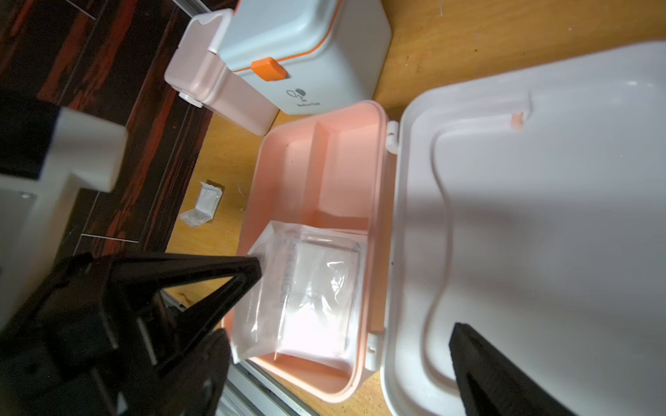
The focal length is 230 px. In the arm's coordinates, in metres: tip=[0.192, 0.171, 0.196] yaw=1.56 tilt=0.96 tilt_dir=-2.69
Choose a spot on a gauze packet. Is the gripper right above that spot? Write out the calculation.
Gauze packet: pixel (309, 295)
Where the gripper would land: (400, 324)
Error right in the image ≈ -0.061 m
Error up in the image ≈ 0.016 m
Image right, in the arm's axes = (cos(yaw), sin(yaw)) = (cos(1.56), sin(1.56)) = (0.011, 1.000)
Image up, in the arm's axes = (-sin(yaw), cos(yaw)) = (-1.000, 0.011)
Move = error right × image right + error up × image up = -0.061 × (0.011, 1.000) + 0.016 × (-1.000, 0.011) = (-0.017, -0.061) m
Goal = tip + move = (0.192, 0.171) + (-0.017, -0.061) = (0.175, 0.110) m
Distance to move = √((-0.017)² + (-0.061)²) = 0.063 m
Lined up (within 0.02 m)? 0.063 ≥ 0.02, so no
